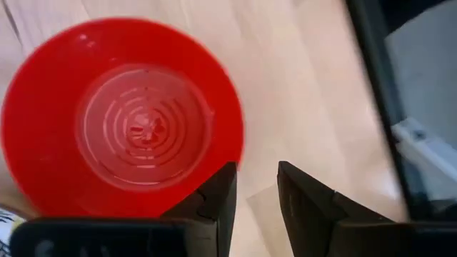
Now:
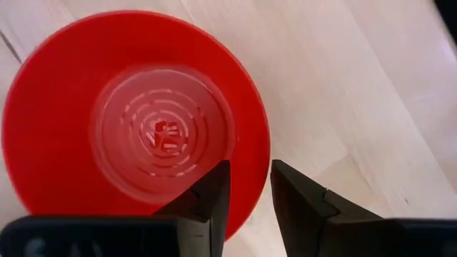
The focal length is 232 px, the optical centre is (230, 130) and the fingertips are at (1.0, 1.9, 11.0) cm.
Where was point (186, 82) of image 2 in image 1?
[171, 83]
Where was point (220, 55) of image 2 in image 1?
[209, 64]
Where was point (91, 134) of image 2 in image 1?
[76, 126]
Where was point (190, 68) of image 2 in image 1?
[177, 72]
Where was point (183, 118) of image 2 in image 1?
[165, 115]
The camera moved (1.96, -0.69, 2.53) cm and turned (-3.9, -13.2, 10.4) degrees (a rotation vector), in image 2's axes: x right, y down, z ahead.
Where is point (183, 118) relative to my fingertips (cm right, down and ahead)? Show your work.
Match in image 1: (165, 115)
Lens distortion: small
Corrected for the turn = (165, 115) rotated by (3.9, 13.2, -10.4) degrees = (217, 107)
Shift in x = 217 - 183 = 34 px
Pixels from centre = 217 - 230 = -13 px
Depth = (focal length * move right - pixels from centre * move ahead) / shift = (232 * 1.96 - (-13) * 2.53) / 34 = (454.72 - (-32.89)) / 34 = 487.61 / 34 = 14.3 cm
Right of the camera = (x - centre x) * depth / focal length = (183 - 230) * 14.3 / 232 = -2.9 cm
Down from the camera = (y - centre y) * depth / focal length = (118 - 130) * 14.3 / 232 = -0.7 cm
Offset = (right, down, depth) - fingertips = (-2.9, -0.7, 14.3) - (1.0, 1.9, 11.0) = (-3.9, -2.6, 3.3) cm
Would the fingertips close on that exact spot? no
